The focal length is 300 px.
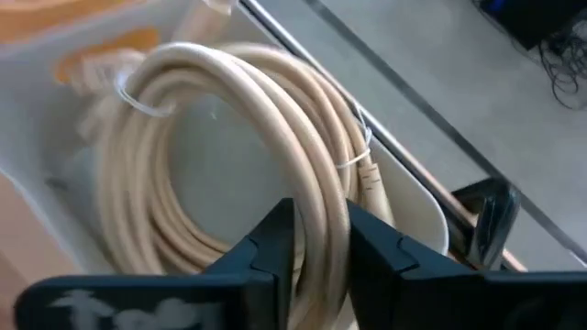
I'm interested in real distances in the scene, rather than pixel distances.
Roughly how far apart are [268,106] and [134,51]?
10.2 centimetres

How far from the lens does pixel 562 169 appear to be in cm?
174.6

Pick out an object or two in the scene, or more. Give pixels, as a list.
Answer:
- grey bin (417, 206)
- beige cable coil (230, 156)

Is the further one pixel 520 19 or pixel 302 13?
pixel 520 19

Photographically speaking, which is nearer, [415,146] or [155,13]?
[155,13]

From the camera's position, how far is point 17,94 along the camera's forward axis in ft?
0.443

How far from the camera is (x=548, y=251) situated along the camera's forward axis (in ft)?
4.817

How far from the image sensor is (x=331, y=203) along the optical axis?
0.299 feet

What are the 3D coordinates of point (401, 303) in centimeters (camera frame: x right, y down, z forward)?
(2.3, 3.0, 6.3)

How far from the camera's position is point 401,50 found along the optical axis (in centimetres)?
179.4

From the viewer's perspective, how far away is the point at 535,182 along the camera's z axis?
1645mm

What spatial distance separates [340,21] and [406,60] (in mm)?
459

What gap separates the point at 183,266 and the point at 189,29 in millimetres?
127

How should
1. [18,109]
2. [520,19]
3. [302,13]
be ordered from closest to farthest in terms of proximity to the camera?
[18,109] → [302,13] → [520,19]

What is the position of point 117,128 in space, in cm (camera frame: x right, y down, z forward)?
(-8.1, -1.7, 13.7)

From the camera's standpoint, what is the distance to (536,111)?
1.899 meters

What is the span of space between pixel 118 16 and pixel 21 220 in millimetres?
129

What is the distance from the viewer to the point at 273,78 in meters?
0.123
